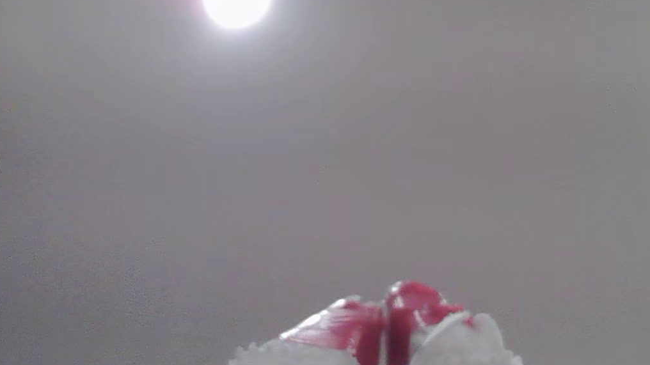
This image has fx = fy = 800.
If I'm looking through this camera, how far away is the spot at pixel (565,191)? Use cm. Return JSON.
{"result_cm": 79.1}
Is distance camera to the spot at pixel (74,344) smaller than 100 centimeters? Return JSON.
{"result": true}
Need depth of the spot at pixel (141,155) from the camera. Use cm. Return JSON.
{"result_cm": 77.1}
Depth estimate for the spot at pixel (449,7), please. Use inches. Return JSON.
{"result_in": 31.3}
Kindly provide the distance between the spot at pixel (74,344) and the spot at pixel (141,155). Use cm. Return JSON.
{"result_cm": 20.9}
